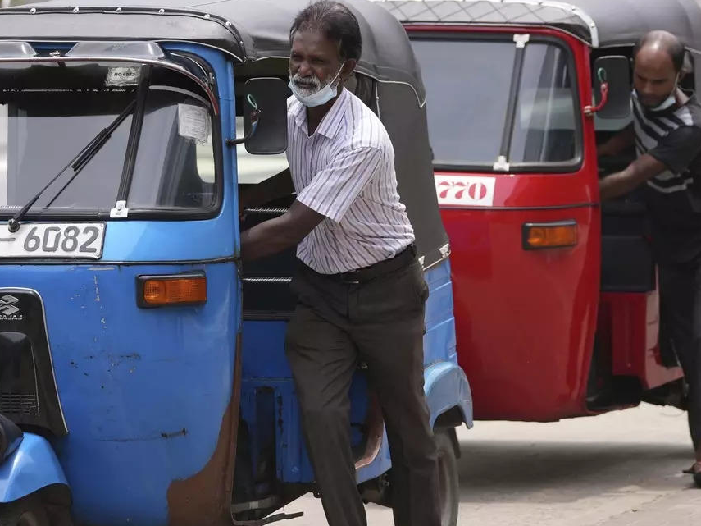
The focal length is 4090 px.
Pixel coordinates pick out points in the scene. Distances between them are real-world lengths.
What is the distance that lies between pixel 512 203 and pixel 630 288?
1.80 m

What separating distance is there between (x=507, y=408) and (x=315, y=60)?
193 inches

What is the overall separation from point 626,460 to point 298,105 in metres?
7.06

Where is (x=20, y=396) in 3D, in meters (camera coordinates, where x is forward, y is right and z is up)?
(12.06, -0.97, -0.39)

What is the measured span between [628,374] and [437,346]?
12.7ft

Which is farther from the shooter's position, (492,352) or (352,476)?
(492,352)

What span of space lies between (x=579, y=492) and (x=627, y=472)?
3.44 ft

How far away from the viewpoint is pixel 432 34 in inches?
690

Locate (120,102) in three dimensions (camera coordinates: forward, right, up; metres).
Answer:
(12.33, -0.69, 0.48)

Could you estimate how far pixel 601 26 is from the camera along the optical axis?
17677 millimetres

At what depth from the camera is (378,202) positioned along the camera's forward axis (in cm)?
1280

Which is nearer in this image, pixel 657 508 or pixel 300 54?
pixel 300 54

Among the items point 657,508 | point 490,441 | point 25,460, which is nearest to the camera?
point 25,460

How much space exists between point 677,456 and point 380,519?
3.52 meters

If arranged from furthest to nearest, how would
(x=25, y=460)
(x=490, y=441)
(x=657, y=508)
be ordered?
(x=490, y=441)
(x=657, y=508)
(x=25, y=460)

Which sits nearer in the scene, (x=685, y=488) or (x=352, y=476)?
(x=352, y=476)

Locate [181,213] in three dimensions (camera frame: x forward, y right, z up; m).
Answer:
(12.14, -0.50, 0.15)

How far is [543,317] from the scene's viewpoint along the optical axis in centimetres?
1686

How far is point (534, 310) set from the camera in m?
16.8

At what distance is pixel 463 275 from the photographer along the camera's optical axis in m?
16.8

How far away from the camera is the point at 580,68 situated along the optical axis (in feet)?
56.3

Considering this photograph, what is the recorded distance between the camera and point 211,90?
12.2 m

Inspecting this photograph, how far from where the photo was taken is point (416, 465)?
44.0 feet
